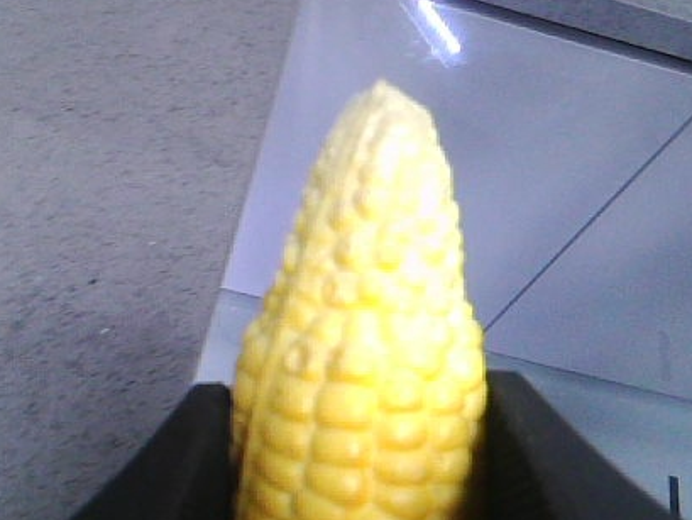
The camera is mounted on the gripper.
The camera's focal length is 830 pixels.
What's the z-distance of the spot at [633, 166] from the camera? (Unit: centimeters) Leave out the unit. 85.4
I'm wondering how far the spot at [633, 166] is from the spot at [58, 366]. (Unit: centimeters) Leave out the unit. 62.8
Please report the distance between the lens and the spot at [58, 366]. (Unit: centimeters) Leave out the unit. 43.4
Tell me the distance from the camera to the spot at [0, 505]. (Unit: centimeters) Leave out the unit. 39.9
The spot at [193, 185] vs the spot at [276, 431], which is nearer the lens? spot at [276, 431]
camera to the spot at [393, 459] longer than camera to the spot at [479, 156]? No
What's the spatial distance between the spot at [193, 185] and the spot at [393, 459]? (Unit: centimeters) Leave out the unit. 41.6
